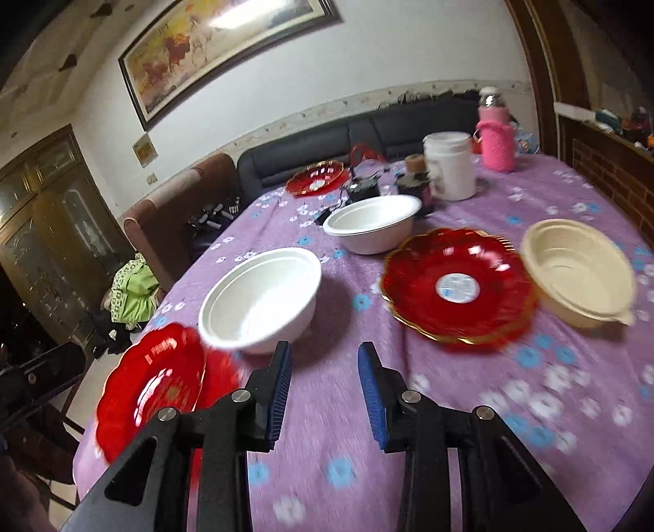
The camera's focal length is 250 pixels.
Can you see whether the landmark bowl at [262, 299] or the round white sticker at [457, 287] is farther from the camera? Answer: landmark bowl
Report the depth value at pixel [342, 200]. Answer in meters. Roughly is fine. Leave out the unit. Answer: 0.50
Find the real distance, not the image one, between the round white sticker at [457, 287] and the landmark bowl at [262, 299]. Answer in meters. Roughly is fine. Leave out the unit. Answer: 0.24
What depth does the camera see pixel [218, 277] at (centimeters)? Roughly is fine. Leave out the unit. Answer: 43
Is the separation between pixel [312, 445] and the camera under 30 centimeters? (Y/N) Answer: Y
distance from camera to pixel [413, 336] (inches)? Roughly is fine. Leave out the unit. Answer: 9
